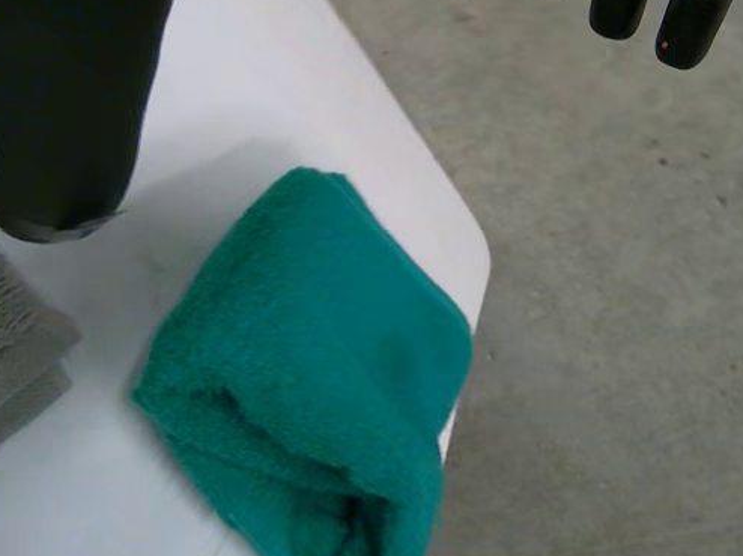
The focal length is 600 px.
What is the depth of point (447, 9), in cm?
58.8
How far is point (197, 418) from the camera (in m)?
0.23
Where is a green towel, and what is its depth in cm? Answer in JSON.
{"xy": [306, 371], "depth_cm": 25.2}
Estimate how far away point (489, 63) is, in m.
0.60
